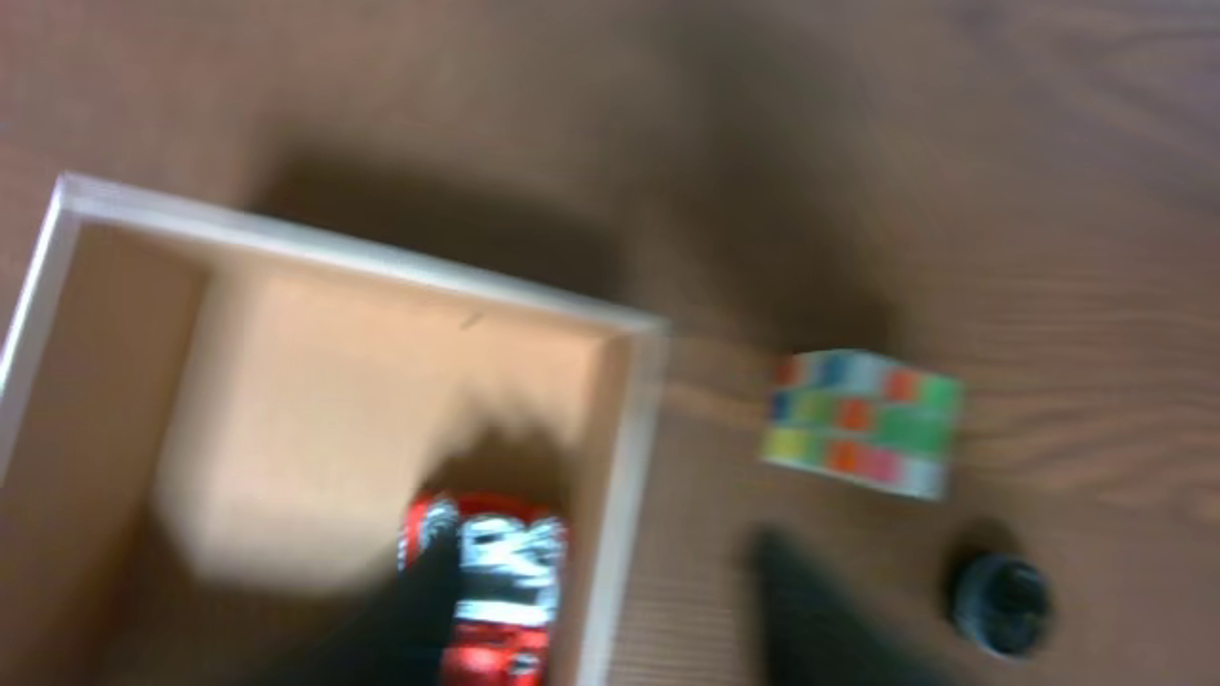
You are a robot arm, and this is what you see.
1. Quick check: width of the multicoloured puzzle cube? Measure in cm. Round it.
6 centimeters
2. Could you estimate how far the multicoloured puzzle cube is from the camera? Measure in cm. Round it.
28 centimeters
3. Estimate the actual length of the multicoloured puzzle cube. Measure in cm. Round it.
8 centimeters
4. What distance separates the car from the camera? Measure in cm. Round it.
27 centimeters
